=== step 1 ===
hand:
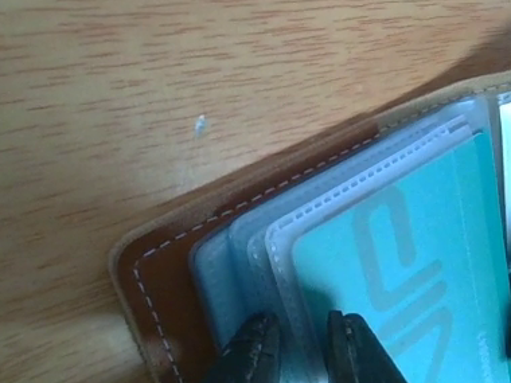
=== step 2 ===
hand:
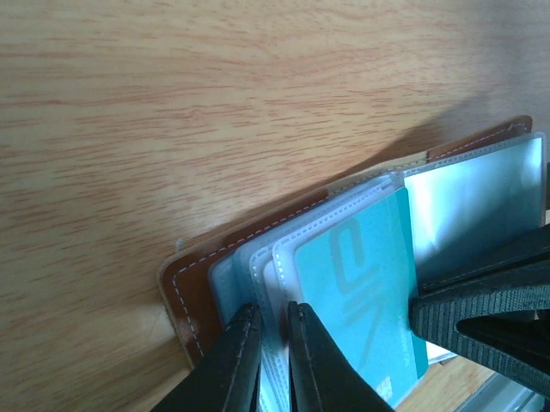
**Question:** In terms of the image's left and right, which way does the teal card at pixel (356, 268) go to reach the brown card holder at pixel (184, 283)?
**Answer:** Left.

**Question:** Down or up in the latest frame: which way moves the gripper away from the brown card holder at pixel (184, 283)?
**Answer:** Down.

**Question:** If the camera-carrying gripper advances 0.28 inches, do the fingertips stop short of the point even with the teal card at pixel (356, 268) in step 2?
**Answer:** Yes.

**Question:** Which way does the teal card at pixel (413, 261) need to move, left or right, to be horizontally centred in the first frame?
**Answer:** Left.

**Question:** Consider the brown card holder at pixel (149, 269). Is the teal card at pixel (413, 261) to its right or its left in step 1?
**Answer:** Right.

